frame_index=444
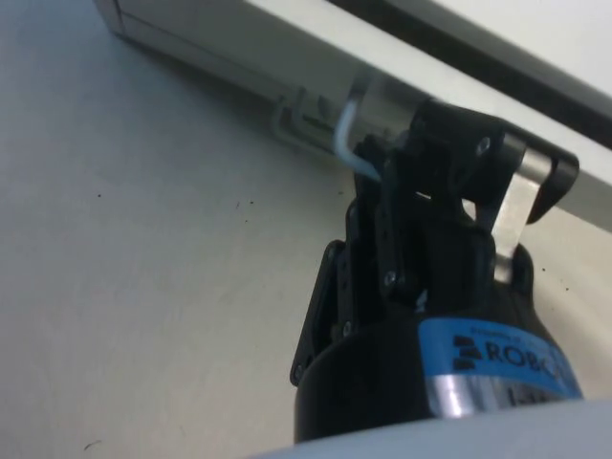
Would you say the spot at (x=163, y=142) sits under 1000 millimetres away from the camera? Yes.
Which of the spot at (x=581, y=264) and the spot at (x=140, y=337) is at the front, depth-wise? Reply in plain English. The spot at (x=140, y=337) is nearer the lens.
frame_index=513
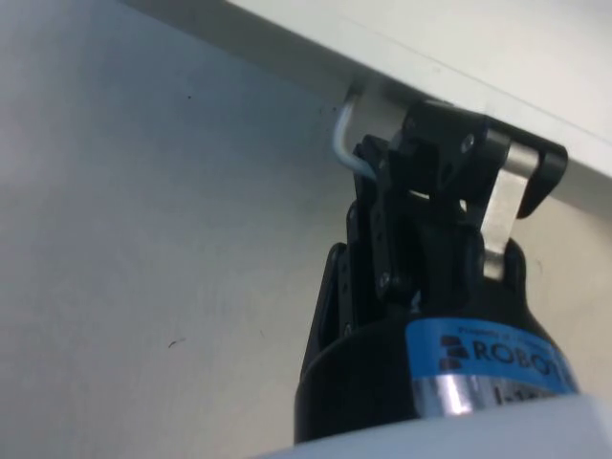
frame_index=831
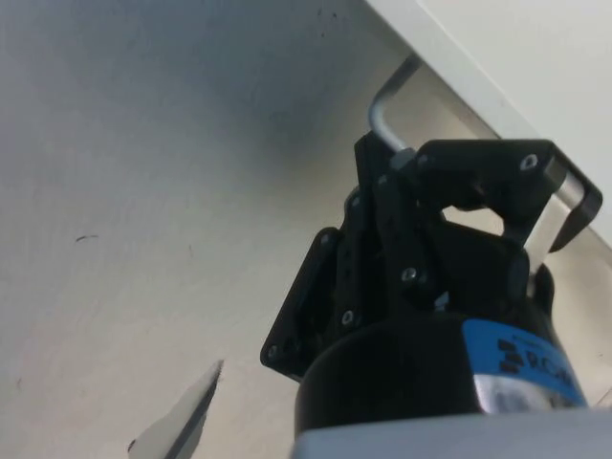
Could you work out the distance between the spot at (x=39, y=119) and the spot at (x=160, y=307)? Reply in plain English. Straight line: 168 millimetres.
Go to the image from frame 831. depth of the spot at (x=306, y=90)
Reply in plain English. I'd say 466 millimetres.
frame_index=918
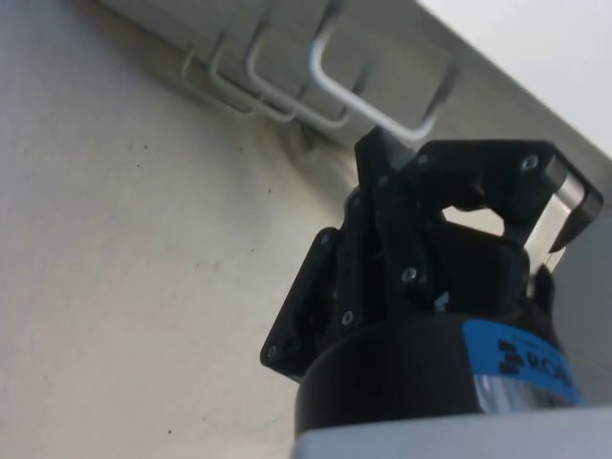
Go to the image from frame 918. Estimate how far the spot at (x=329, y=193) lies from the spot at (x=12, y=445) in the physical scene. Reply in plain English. Roughly 361 millimetres in a straight line.
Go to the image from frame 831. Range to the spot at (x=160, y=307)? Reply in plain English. I'd say 477 millimetres.
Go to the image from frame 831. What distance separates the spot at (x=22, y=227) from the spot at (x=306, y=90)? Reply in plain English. My estimate is 239 millimetres.
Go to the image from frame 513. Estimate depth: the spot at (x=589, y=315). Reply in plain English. Close to 557 millimetres.
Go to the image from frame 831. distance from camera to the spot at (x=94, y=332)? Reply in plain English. 466 millimetres or so.
